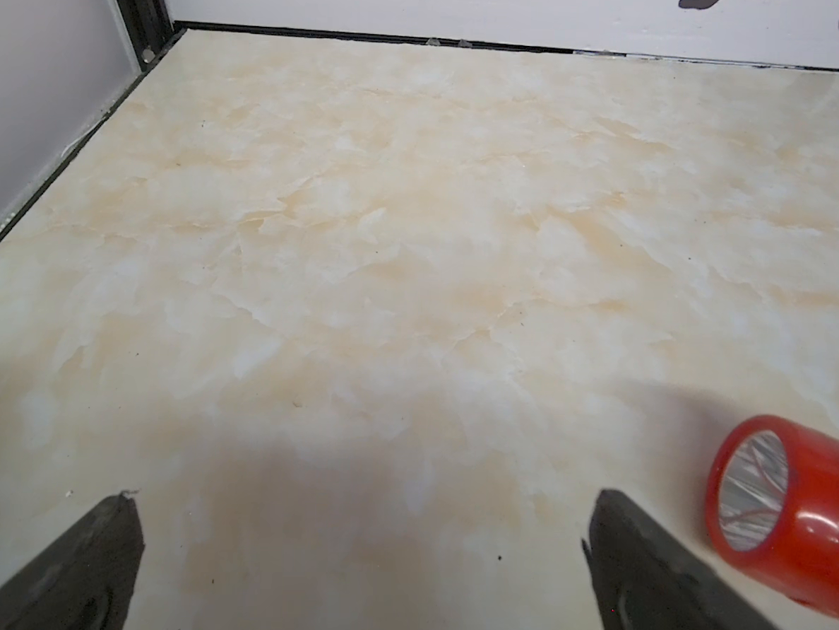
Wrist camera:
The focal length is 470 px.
Q: I need the approach-axis distance from the fingertips to the red flashlight at x=818, y=521.
A: Approximately 21 mm.
Q: Figure out whether the red flashlight at x=818, y=521 lies left or right of the hand.
A: Easy: right.
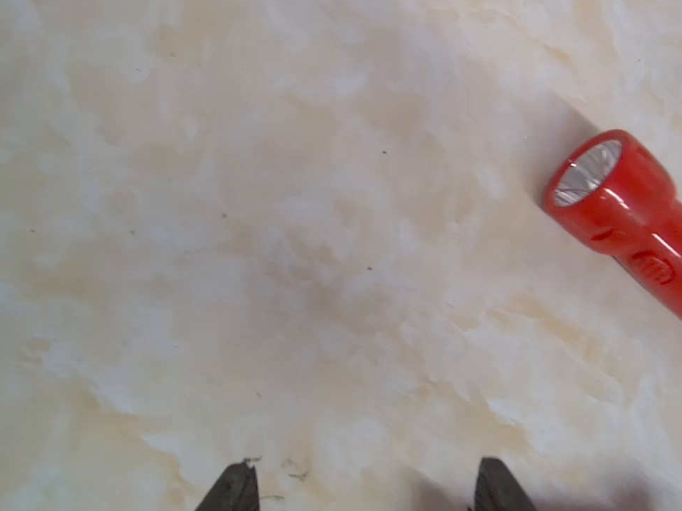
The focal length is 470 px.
Q: I need the approach-axis distance from the fingertips to the red flashlight at x=613, y=203.
A: Approximately 109 mm.
Q: Figure out whether the red flashlight at x=613, y=203 lies left or right of the hand.
A: Easy: right.
